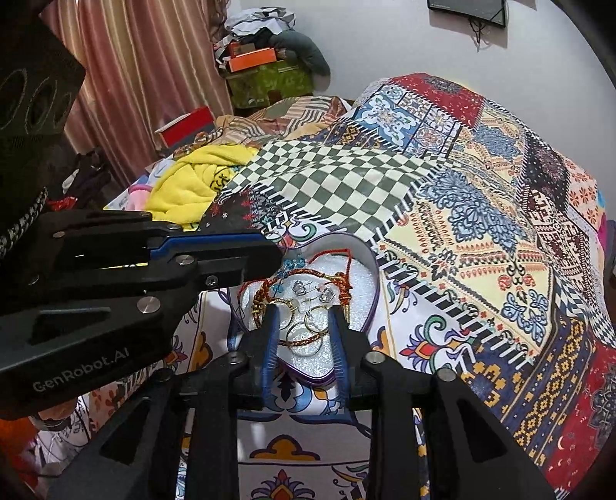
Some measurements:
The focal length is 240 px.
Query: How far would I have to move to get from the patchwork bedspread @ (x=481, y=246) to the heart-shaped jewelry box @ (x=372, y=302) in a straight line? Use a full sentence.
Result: The Euclidean distance from the patchwork bedspread @ (x=481, y=246) to the heart-shaped jewelry box @ (x=372, y=302) measures 0.11 meters.
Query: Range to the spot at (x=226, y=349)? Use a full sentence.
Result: The range from the camera to the spot at (x=226, y=349) is 0.15 meters.
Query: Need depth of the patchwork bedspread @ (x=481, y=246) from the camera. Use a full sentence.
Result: Judging by eye, the patchwork bedspread @ (x=481, y=246) is 0.15 meters from the camera.
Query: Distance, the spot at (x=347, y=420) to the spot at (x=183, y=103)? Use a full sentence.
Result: The spot at (x=347, y=420) and the spot at (x=183, y=103) are 1.87 meters apart.
